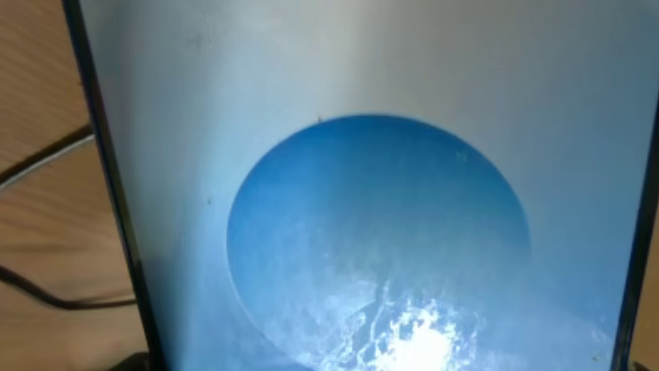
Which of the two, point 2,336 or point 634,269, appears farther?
point 2,336

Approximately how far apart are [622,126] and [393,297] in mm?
39

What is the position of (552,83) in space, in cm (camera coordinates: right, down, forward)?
(2.8, -1.3, 6.5)

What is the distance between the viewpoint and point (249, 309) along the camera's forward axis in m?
0.08

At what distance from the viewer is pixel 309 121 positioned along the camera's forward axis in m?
0.07

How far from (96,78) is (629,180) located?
0.231ft

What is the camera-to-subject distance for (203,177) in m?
0.08

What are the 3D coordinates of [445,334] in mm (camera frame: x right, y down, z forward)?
(17, 22, 80)

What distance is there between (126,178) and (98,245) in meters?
0.29

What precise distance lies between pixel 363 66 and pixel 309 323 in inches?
1.53

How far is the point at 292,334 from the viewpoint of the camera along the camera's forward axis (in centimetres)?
8.4

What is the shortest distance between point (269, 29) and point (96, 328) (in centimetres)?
43.1

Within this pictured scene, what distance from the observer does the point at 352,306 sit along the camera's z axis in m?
0.08

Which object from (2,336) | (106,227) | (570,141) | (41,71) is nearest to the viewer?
(570,141)

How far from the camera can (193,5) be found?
0.224 feet

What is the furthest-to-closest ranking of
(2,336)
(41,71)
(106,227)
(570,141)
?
(2,336) → (106,227) → (41,71) → (570,141)

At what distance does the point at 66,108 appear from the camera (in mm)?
244

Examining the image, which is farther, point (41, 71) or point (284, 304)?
point (41, 71)

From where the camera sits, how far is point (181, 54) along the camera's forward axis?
0.07 meters

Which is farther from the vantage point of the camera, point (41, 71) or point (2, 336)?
point (2, 336)

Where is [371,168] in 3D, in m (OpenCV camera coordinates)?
(0.006, -0.002, 0.072)

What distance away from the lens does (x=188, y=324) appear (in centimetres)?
8.6
